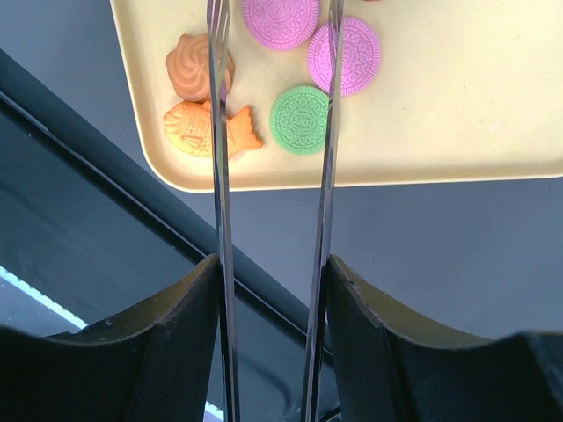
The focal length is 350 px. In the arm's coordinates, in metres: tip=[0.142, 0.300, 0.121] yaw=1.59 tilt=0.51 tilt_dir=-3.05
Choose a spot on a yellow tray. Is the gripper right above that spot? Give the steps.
Yellow tray: pixel (462, 105)
Where the gripper would land: (280, 188)
Offset right in the picture ≈ 0.118 m
Offset up in the picture ≈ 0.061 m
Picture right, in the arm's axes = (cos(yaw), sin(yaw)) = (cos(1.59), sin(1.59)) = (-0.019, 1.000)
Picture up, in the arm's axes = (-sin(yaw), cos(yaw)) = (-1.000, -0.019)
Move = offset right × picture right + offset up × picture up = 0.118 × (-0.019, 1.000) + 0.061 × (-1.000, -0.019) = (-0.063, 0.117) m
New position = tip + move = (0.142, 0.300) + (-0.063, 0.117) = (0.079, 0.417) m
Distance to move = √((-0.063)² + 0.117²) = 0.133 m
Lined up (within 0.02 m)? 0.133 ≥ 0.02, so no
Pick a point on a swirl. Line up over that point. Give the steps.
Swirl: pixel (188, 59)
Where the gripper would land: (280, 188)
Offset right in the picture ≈ -0.055 m
Offset up in the picture ≈ 0.085 m
Picture right, in the arm's axes = (cos(yaw), sin(yaw)) = (cos(1.59), sin(1.59)) = (-0.019, 1.000)
Picture up, in the arm's axes = (-sin(yaw), cos(yaw)) = (-1.000, -0.019)
Move = offset right × picture right + offset up × picture up = -0.055 × (-0.019, 1.000) + 0.085 × (-1.000, -0.019) = (-0.084, -0.057) m
New position = tip + move = (0.142, 0.300) + (-0.084, -0.057) = (0.058, 0.243) m
Distance to move = √((-0.084)² + (-0.057)²) = 0.102 m
Already lined up (within 0.02 m)? 0.102 ≥ 0.02, so no
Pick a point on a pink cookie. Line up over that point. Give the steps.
Pink cookie: pixel (280, 24)
Where the gripper would land: (280, 188)
Offset right in the picture ≈ -0.001 m
Offset up in the picture ≈ 0.105 m
Picture right, in the arm's axes = (cos(yaw), sin(yaw)) = (cos(1.59), sin(1.59)) = (-0.019, 1.000)
Picture up, in the arm's axes = (-sin(yaw), cos(yaw)) = (-1.000, -0.019)
Move = offset right × picture right + offset up × picture up = -0.001 × (-0.019, 1.000) + 0.105 × (-1.000, -0.019) = (-0.105, -0.003) m
New position = tip + move = (0.142, 0.300) + (-0.105, -0.003) = (0.037, 0.297) m
Distance to move = √((-0.105)² + (-0.003)²) = 0.105 m
Already lined up (within 0.02 m)? 0.105 ≥ 0.02, so no
